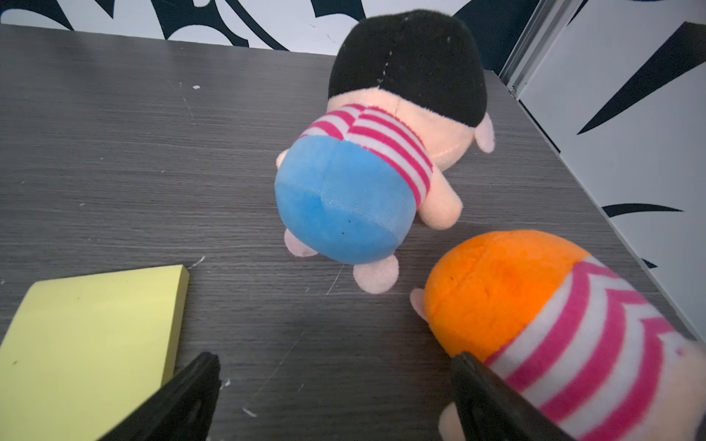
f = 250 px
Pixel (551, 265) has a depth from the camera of 11 centimetres.
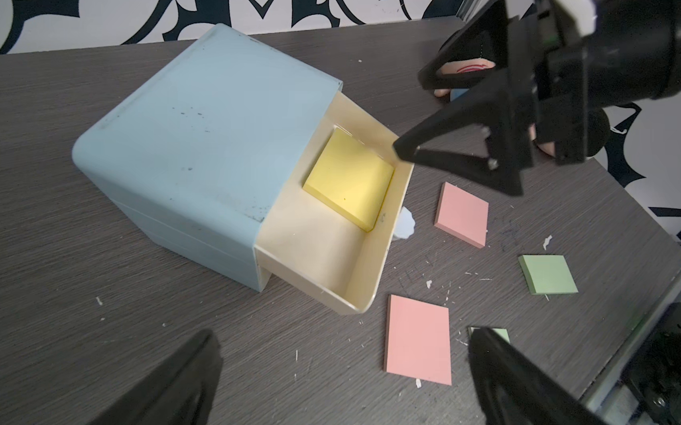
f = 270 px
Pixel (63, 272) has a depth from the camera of 28 centimetres.
